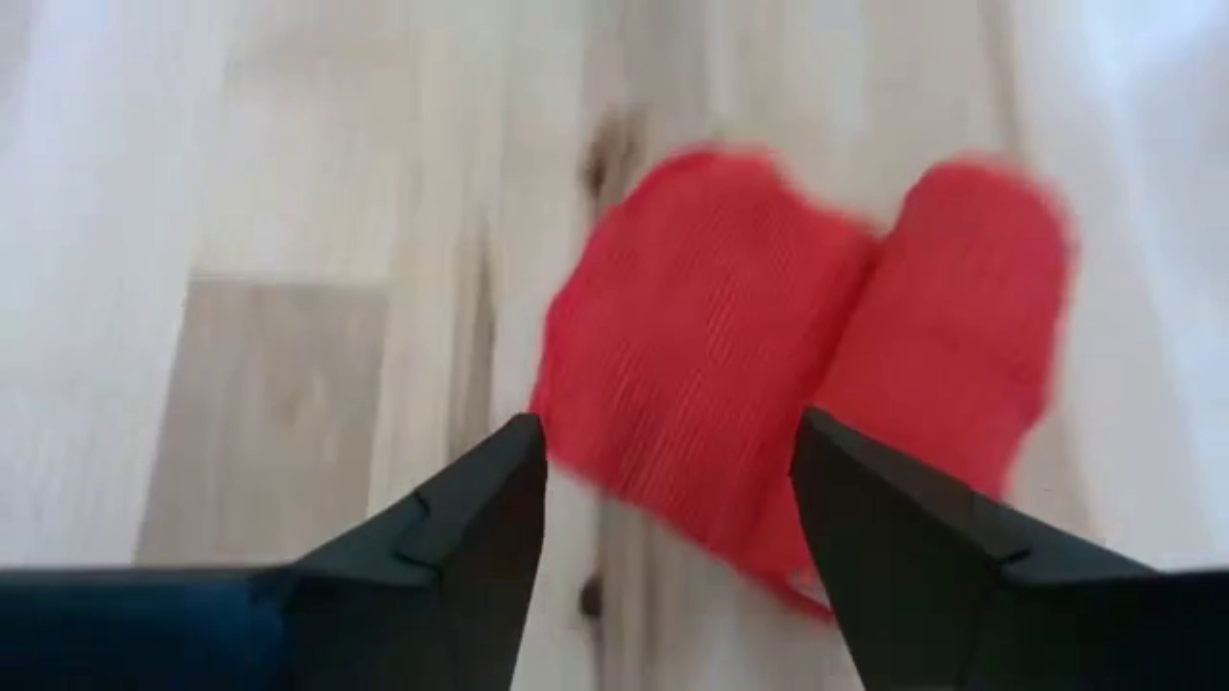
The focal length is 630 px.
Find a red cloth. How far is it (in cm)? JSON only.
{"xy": [722, 279], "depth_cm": 14.2}
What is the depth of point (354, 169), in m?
0.153
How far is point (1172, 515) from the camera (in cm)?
16.2
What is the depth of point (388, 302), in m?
0.146
